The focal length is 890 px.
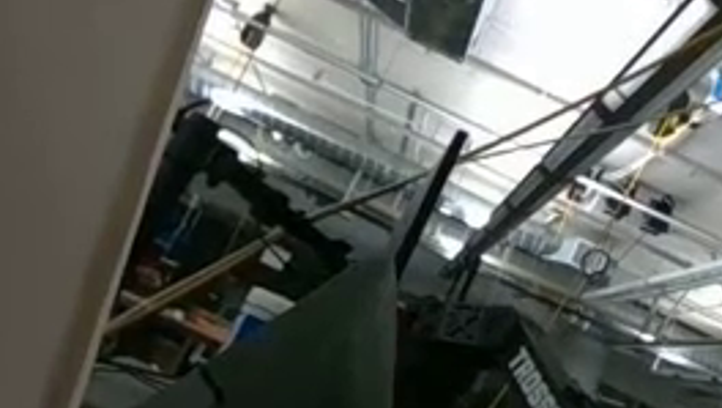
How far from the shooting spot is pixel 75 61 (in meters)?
0.257

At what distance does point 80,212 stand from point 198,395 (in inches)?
8.45

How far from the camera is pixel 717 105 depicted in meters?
3.899

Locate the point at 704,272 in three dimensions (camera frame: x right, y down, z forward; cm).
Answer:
(201.7, 40.9, 500.8)

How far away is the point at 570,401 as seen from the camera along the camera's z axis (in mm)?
645

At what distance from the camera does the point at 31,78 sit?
0.812 feet

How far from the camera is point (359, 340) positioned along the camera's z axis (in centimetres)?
8.7

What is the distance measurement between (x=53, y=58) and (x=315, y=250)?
1.205 meters

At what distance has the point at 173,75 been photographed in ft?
0.960

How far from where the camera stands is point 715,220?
4.854m

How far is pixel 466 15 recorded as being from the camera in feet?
12.404

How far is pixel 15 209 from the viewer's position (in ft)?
0.840

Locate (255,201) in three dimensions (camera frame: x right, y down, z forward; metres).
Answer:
(-0.154, -0.006, 1.394)

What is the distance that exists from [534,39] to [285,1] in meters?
1.693

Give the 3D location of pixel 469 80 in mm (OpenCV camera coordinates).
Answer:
(614, -690, 4914)

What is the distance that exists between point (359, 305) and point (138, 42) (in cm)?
20.1
